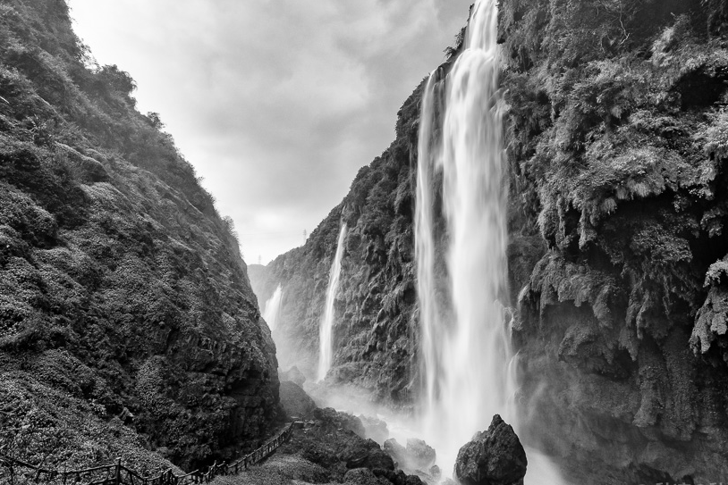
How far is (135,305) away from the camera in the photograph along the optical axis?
13130 millimetres

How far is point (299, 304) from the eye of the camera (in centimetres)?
6385

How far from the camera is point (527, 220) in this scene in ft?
77.0

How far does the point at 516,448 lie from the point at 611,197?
10.9 metres

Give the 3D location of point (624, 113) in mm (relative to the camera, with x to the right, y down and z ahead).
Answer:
(10562, -5217, 15591)

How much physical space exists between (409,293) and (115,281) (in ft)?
81.2

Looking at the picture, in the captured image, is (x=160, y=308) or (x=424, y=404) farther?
(x=424, y=404)

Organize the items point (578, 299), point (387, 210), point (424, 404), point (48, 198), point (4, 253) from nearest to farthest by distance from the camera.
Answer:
point (4, 253) < point (48, 198) < point (578, 299) < point (424, 404) < point (387, 210)

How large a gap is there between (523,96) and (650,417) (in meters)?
16.8

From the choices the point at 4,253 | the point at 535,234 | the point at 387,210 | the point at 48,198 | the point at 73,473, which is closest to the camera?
the point at 73,473

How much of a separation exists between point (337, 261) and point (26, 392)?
144ft

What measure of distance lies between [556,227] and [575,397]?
778 cm

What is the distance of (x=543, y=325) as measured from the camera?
19601 millimetres

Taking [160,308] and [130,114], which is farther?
[130,114]

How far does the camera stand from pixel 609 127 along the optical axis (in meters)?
15.8

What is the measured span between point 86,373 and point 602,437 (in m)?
19.8

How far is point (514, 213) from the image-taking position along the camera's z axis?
2462 cm

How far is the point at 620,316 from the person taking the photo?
15.7 metres

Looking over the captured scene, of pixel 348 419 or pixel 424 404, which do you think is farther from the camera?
pixel 424 404

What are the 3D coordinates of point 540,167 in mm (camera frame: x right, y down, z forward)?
(9155, -3891, 19877)

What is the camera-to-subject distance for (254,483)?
35.8ft

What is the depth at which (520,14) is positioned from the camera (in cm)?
2586

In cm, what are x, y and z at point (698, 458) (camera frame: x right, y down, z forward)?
(1177, 764, 1353)
